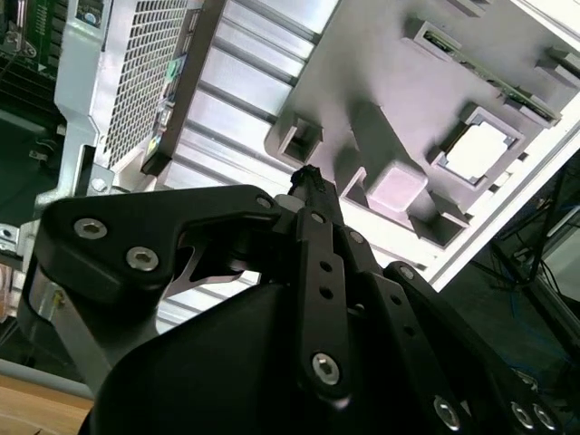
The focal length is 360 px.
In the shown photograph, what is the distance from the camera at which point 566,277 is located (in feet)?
4.34

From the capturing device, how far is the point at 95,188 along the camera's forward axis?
20.6 centimetres

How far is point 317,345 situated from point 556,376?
2380mm

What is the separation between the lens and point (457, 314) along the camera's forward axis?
0.11 meters

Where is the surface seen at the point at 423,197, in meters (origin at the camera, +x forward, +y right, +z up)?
(0.371, 0.139, 0.018)

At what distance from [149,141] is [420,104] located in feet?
0.78

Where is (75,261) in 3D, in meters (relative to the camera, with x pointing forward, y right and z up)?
(0.069, -0.042, -0.009)

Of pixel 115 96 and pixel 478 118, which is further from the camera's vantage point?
pixel 478 118

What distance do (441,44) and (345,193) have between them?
14.0 centimetres

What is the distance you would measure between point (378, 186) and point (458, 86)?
0.554 feet

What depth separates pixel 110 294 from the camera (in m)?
0.07

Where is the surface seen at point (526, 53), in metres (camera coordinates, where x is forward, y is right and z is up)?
(0.295, 0.197, 0.134)

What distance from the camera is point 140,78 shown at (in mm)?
216

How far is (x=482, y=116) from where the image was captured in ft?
1.02

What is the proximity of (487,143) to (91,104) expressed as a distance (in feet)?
1.02

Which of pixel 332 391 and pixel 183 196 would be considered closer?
pixel 332 391

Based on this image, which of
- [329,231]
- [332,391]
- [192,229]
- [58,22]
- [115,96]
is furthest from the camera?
[58,22]

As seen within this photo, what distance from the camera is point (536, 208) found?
130.3 centimetres

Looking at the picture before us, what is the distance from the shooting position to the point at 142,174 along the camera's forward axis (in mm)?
308

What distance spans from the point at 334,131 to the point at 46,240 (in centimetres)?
29.3

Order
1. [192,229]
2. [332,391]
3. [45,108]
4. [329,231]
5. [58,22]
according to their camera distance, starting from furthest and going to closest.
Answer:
1. [45,108]
2. [58,22]
3. [329,231]
4. [192,229]
5. [332,391]

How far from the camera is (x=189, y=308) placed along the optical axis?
0.47 metres

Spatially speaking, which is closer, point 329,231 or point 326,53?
point 329,231
